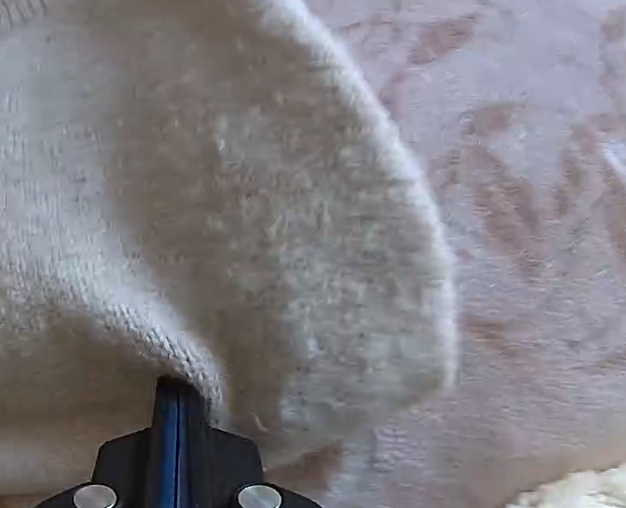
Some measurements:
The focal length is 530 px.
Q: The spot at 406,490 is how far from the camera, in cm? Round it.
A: Roughly 12 cm
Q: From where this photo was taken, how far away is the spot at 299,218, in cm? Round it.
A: Roughly 12 cm
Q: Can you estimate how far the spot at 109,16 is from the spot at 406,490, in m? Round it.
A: Roughly 0.17 m
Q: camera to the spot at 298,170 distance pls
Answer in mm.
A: Roughly 125 mm
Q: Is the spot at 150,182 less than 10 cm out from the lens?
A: No
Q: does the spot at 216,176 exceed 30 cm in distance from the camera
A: No
